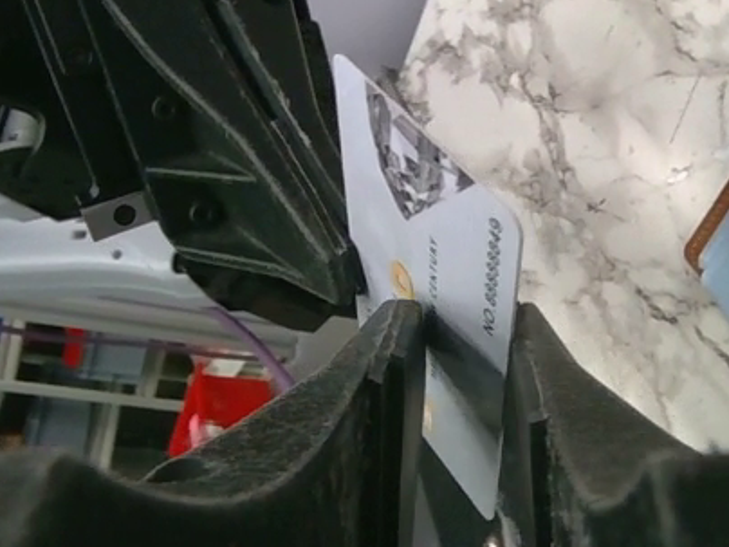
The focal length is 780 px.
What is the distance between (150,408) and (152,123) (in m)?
2.299

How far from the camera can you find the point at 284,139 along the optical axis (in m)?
0.180

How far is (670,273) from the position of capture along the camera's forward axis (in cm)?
28.8

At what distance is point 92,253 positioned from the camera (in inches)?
18.27

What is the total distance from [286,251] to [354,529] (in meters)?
0.121

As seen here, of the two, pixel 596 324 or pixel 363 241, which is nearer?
pixel 363 241

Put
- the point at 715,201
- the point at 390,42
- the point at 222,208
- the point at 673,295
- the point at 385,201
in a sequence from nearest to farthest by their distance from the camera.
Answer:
the point at 385,201 → the point at 222,208 → the point at 715,201 → the point at 673,295 → the point at 390,42

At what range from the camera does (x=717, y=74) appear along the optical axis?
0.279 meters

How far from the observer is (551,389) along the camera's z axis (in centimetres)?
9.6

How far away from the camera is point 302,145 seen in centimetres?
17.9

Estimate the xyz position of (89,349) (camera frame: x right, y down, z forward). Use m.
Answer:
(-0.784, 0.214, 2.448)

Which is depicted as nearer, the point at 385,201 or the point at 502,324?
the point at 502,324

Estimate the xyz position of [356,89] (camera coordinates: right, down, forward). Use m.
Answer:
(-0.001, -0.032, 0.134)

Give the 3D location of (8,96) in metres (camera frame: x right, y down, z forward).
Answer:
(-0.127, -0.064, 0.301)

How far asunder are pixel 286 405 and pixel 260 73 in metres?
0.110

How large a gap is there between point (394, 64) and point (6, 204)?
1.314 feet

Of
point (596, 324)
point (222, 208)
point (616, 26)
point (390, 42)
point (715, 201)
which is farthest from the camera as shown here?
point (390, 42)

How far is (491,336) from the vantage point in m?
0.125

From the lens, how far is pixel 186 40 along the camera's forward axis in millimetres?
188

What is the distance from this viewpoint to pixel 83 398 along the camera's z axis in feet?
7.828

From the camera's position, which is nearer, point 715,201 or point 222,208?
point 222,208

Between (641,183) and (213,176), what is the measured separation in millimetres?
192

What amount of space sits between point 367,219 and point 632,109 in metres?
0.221
